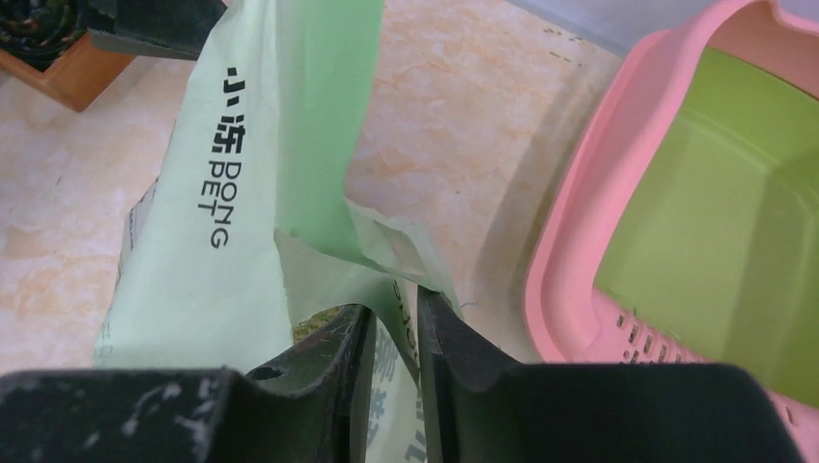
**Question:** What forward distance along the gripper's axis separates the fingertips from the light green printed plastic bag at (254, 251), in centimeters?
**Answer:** I'd say 1.0 cm.

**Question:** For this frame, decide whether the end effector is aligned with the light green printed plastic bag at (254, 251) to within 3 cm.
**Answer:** no

